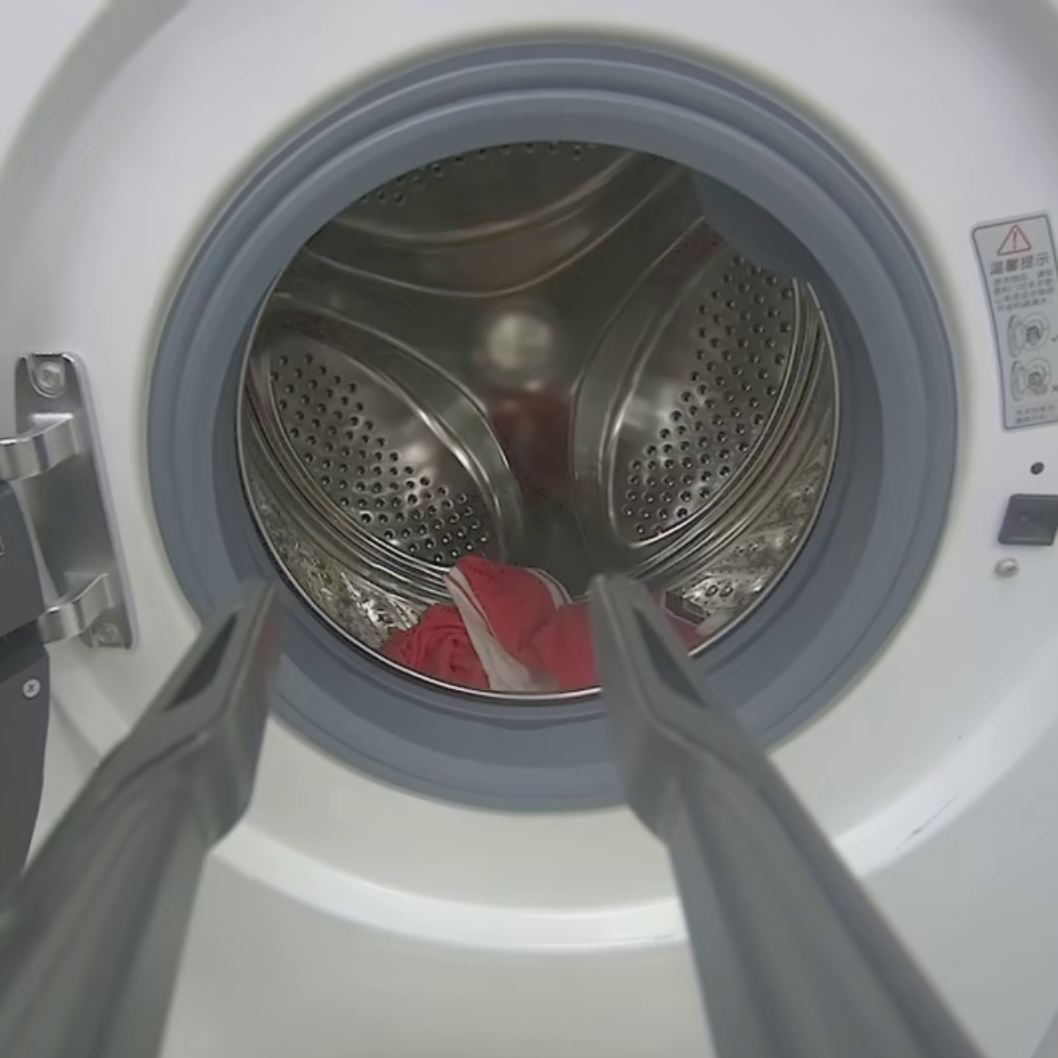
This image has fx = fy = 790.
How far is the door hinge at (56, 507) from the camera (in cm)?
34.4
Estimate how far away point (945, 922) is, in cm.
39.7
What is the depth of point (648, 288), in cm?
70.3
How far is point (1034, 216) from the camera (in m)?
0.275
